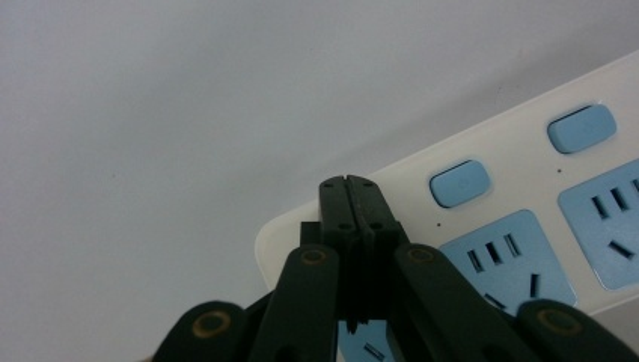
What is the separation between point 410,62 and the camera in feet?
0.475

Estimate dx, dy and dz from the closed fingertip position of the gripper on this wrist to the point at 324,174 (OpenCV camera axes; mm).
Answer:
(-7, -11, 32)

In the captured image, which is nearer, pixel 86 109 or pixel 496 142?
pixel 496 142

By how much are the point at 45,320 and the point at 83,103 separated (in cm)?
10.6

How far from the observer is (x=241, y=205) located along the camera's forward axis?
0.148 meters

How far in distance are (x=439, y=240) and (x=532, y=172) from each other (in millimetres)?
38

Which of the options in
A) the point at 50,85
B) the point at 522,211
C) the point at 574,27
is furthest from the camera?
the point at 50,85

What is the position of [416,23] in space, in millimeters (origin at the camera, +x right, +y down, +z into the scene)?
(43, -71, 146)

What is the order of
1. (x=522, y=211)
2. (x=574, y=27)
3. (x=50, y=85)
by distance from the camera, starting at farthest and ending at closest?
(x=50, y=85)
(x=574, y=27)
(x=522, y=211)

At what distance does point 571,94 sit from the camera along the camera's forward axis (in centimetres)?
10.7

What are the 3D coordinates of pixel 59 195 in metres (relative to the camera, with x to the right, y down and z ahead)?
(-0.127, 0.007, 0.158)

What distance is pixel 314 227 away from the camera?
91mm

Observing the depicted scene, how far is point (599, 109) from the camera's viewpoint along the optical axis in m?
0.104

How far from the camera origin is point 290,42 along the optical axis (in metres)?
0.151

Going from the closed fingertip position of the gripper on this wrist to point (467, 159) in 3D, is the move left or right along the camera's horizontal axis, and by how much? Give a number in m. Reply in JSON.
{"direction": "right", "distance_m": 0.040}

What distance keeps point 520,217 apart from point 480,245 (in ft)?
0.052

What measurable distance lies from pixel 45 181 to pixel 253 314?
0.157 meters

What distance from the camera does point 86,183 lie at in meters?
0.157

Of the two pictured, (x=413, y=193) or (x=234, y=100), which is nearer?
(x=413, y=193)

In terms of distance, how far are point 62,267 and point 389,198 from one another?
0.157 meters

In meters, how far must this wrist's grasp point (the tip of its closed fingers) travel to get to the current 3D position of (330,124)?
0.047

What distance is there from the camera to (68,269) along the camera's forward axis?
0.509 ft

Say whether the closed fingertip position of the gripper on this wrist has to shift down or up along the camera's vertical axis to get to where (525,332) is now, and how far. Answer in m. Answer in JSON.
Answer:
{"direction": "down", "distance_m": 0.018}

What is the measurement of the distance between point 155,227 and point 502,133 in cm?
14.9

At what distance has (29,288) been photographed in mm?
156

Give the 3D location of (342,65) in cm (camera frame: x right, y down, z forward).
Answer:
(1.0, -5.2, 14.8)

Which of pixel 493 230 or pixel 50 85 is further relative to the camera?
pixel 50 85
